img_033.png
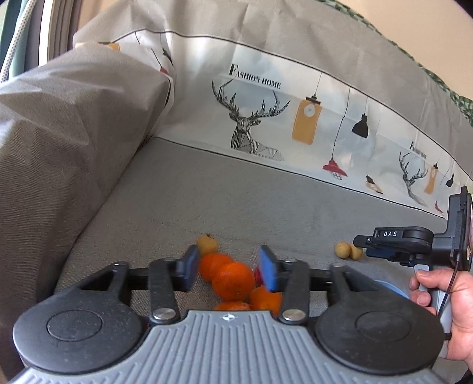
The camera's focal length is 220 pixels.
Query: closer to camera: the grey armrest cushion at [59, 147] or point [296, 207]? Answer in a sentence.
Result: That's the grey armrest cushion at [59, 147].
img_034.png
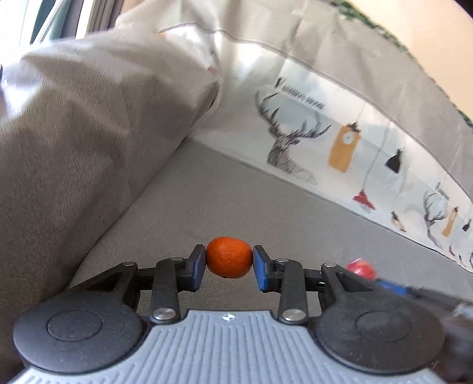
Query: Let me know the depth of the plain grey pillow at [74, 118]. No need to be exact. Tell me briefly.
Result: Maybe 10 cm.
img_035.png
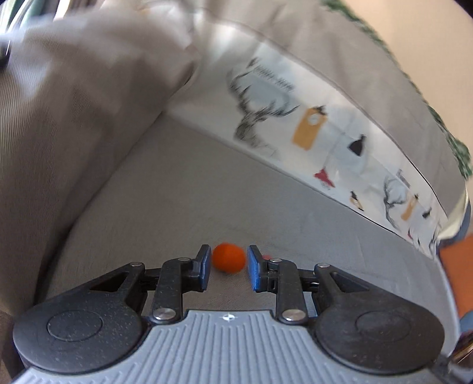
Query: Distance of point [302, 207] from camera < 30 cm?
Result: No
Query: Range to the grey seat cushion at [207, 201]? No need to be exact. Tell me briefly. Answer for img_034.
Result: Maybe 29 cm.
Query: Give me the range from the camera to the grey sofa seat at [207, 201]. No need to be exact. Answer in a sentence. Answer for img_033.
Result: I'd say 32 cm.
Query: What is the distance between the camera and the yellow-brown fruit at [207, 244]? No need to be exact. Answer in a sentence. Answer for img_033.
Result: It's about 24 cm away.
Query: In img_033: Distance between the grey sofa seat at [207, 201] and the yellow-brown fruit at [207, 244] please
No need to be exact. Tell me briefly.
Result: Around 9 cm, point to point.
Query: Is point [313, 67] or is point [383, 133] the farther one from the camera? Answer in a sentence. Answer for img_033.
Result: Point [383, 133] is further.
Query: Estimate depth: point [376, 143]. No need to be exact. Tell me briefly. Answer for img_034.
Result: Roughly 46 cm from the viewpoint.
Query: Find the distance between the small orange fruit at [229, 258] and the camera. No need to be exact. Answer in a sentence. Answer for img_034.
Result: The small orange fruit at [229, 258] sits about 14 cm away.
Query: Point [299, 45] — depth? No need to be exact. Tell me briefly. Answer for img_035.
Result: 42 cm.
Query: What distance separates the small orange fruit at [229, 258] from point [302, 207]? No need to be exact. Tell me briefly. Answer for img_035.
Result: Roughly 25 cm.
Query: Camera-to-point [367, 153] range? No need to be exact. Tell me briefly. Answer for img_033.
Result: About 54 cm.
